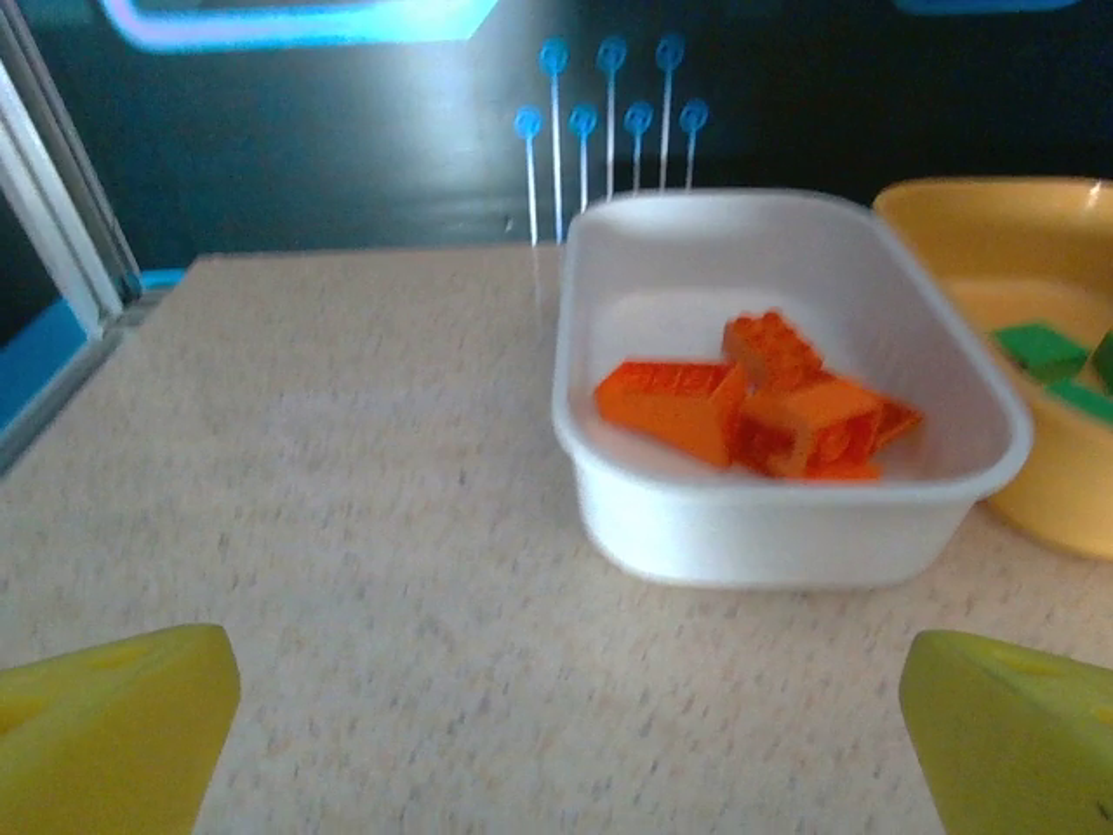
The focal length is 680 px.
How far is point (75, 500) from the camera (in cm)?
30.6
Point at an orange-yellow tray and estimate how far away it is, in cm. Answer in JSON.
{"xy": [1026, 235], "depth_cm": 40.1}
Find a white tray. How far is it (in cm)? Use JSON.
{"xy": [781, 503], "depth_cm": 20.4}
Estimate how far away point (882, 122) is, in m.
0.46
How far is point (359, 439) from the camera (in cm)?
33.2
